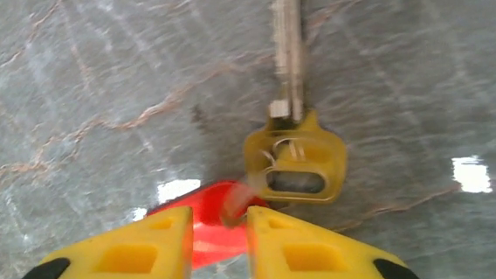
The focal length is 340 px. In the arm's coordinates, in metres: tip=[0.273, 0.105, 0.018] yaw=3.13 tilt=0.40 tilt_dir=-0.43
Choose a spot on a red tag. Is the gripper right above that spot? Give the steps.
Red tag: pixel (215, 222)
Where the gripper would land: (224, 217)
Error right in the image ≈ -0.002 m
Error up in the image ≈ -0.002 m
Image right, in the arm's axes = (cos(yaw), sin(yaw)) = (cos(3.13), sin(3.13)) = (-1.000, 0.012)
Image up, in the arm's axes = (-sin(yaw), cos(yaw)) = (-0.012, -1.000)
Move = error right × image right + error up × image up = -0.002 × (-1.000, 0.012) + (-0.002) × (-0.012, -1.000) = (0.002, 0.002) m
New position = tip + move = (0.273, 0.105) + (0.002, 0.002) = (0.275, 0.107) m
Distance to move = √(0.002² + 0.002²) = 0.003 m
Lined up (within 0.02 m)? 0.003 < 0.02, so yes
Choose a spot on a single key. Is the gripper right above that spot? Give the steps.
Single key: pixel (295, 160)
Where the gripper would land: (224, 217)
Error right in the image ≈ 0.019 m
Error up in the image ≈ 0.020 m
Image right, in the arm's axes = (cos(yaw), sin(yaw)) = (cos(3.13), sin(3.13)) = (-1.000, 0.012)
Image up, in the arm's axes = (-sin(yaw), cos(yaw)) = (-0.012, -1.000)
Move = error right × image right + error up × image up = 0.019 × (-1.000, 0.012) + 0.020 × (-0.012, -1.000) = (-0.019, -0.020) m
New position = tip + move = (0.273, 0.105) + (-0.019, -0.020) = (0.254, 0.085) m
Distance to move = √((-0.019)² + (-0.020)²) = 0.028 m
Lined up (within 0.02 m)? 0.028 ≥ 0.02, so no
